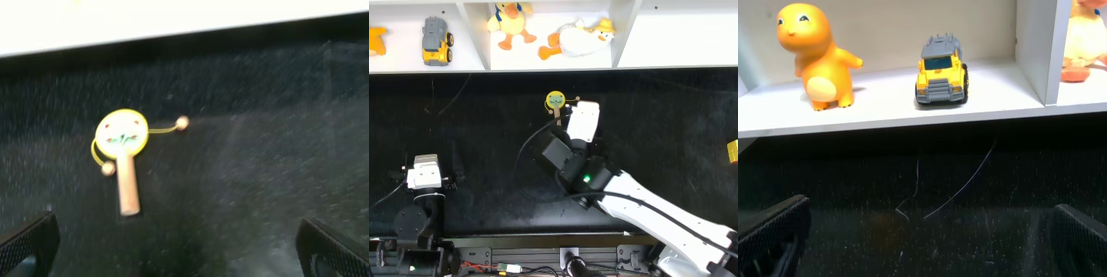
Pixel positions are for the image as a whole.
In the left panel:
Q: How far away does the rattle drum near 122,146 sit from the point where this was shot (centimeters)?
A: 23.7 centimeters
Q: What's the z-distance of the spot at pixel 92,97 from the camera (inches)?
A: 10.8 inches
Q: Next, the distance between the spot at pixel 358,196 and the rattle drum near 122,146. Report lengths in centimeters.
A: 21.5 centimeters
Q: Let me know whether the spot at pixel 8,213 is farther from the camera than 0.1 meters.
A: yes
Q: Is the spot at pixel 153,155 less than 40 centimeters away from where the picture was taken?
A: yes
